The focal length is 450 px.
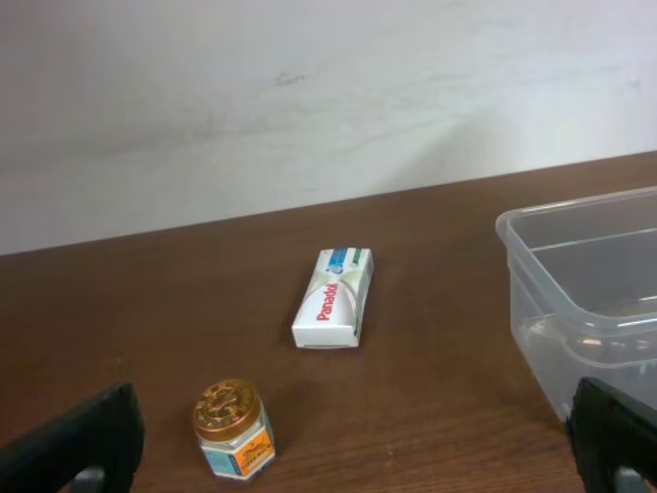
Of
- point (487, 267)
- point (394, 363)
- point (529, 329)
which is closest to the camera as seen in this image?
point (529, 329)

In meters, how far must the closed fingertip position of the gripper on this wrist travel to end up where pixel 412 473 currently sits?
0.196

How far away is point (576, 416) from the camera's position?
8.9 centimetres

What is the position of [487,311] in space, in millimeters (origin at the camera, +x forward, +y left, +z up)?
(368, -136, -55)

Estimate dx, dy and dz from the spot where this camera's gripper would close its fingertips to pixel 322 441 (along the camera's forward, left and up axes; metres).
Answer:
(0.194, 0.009, -0.093)

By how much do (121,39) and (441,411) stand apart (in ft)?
1.733

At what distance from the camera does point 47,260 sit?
2.019 feet

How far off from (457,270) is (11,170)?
22.71 inches

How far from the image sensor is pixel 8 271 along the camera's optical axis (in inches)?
23.81

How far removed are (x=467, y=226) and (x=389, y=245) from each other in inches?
3.71

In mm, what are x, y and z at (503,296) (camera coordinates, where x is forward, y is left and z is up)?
(383, -155, -44)

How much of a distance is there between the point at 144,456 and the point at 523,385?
26.1 cm

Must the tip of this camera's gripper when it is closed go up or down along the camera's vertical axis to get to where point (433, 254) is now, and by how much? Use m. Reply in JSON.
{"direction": "up", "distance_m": 0.026}

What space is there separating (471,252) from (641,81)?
359 millimetres

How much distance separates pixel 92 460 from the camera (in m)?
0.081

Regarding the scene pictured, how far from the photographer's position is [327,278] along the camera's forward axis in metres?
0.404

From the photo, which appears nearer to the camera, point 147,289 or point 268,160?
point 147,289

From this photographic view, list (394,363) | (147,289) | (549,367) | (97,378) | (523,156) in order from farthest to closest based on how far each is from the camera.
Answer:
(523,156) > (147,289) > (97,378) > (394,363) > (549,367)

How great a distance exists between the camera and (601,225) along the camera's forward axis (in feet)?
0.993

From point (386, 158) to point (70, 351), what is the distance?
420 mm

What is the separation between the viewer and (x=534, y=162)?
601mm

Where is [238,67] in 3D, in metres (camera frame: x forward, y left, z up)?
(0.543, 0.107, 0.215)

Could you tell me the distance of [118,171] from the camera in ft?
1.981

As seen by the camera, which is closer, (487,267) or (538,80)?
(487,267)

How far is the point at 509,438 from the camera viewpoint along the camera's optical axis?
26.3cm

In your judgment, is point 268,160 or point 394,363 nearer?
point 394,363

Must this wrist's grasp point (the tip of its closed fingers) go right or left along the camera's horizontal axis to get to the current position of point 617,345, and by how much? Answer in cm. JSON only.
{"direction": "right", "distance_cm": 13.0}
